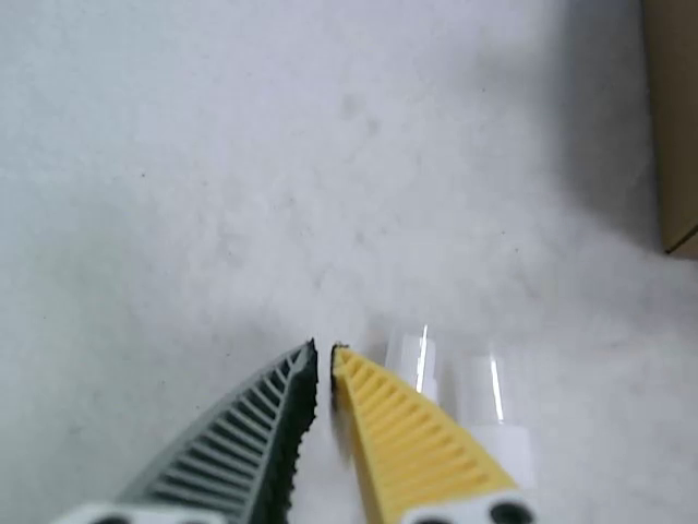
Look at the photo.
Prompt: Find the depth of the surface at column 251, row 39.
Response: 9.3 inches

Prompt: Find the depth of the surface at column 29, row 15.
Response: 10.0 inches

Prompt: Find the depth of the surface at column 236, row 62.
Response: 9.1 inches

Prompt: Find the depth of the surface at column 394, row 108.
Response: 8.5 inches

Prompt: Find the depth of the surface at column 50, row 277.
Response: 7.7 inches

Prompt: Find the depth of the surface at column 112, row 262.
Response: 7.8 inches

